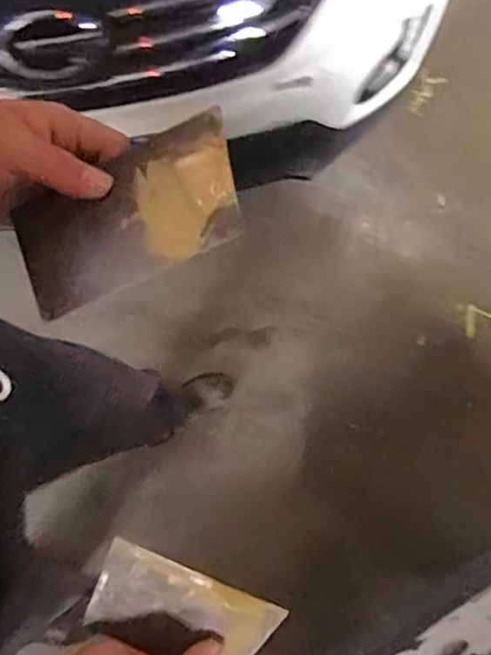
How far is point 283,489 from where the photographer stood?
1.46 m

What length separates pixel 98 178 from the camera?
1.100 feet

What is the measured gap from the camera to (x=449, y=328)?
1597 mm

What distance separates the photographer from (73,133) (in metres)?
0.34

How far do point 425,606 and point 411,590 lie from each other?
4.0cm

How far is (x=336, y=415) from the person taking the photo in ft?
4.97

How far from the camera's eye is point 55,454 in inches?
33.85

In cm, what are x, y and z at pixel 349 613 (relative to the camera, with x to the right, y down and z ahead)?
(21.9, 60.1, 126.1)

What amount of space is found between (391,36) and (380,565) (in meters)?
1.14

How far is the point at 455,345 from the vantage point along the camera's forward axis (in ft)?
5.14

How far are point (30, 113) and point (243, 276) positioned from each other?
133.5cm

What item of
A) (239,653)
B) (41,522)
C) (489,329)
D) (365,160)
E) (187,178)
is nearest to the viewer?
(187,178)

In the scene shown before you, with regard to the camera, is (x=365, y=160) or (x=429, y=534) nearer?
(x=429, y=534)

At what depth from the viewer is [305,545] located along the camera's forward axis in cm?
137.8

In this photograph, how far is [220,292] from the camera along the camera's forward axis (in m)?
1.64

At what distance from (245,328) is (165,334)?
0.683 ft

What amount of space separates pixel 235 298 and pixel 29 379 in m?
0.85

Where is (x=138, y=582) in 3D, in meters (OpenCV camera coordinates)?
(-0.081, 0.193, 0.462)

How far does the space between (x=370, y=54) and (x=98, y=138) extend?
107.6 centimetres

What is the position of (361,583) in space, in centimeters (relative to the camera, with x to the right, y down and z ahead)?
(25.3, 55.6, 130.3)

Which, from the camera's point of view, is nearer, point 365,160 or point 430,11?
point 430,11

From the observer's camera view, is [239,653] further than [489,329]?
No

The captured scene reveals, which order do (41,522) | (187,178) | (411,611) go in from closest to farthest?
(187,178)
(41,522)
(411,611)
